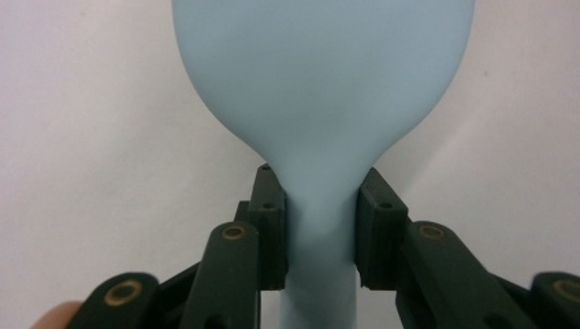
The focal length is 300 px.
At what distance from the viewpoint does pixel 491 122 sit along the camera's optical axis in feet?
0.494

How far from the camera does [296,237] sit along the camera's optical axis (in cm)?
8.4

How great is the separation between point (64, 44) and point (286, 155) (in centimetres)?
18.4

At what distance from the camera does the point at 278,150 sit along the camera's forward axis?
0.074 metres

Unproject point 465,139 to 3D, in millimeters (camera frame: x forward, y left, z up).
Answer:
(151, -90, 13)

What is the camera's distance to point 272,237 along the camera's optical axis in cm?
7.3

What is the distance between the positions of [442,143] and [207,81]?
12.8 centimetres

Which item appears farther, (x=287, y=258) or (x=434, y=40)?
(x=287, y=258)

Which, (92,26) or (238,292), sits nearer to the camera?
(238,292)

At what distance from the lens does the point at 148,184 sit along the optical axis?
163mm

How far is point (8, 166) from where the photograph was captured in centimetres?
17.1

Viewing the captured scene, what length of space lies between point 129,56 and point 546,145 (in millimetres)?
230

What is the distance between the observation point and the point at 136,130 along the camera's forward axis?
167mm

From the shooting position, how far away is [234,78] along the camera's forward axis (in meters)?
0.065

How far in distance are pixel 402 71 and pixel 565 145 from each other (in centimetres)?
14.1

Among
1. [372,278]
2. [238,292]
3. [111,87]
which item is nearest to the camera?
[238,292]

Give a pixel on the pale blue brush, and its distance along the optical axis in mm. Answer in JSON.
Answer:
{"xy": [322, 89], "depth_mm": 63}

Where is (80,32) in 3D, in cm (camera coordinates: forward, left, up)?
(17.8, 12.7, 8.0)
